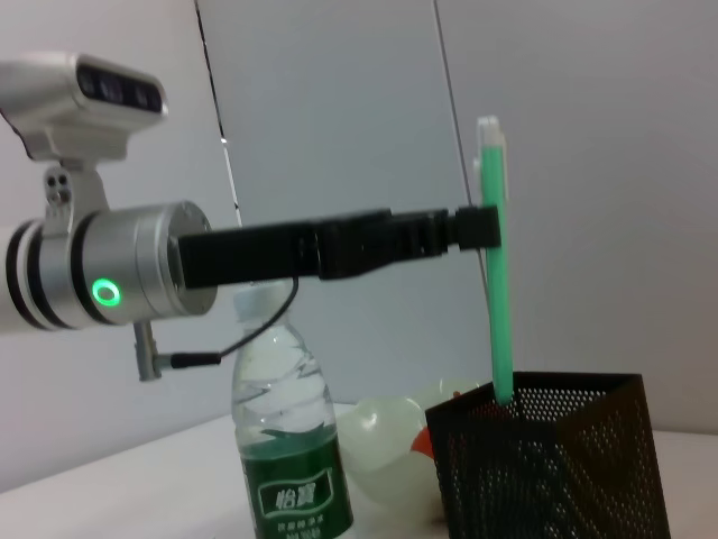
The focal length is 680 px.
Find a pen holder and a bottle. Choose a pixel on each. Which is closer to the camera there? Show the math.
Pen holder: at (554, 465), depth ~ 26.5 cm
Bottle: at (283, 410), depth ~ 38.7 cm
Depths: 26.5 < 38.7
Closer to the camera: pen holder
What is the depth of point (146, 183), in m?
0.887
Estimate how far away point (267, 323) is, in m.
0.393
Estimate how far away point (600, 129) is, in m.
0.564
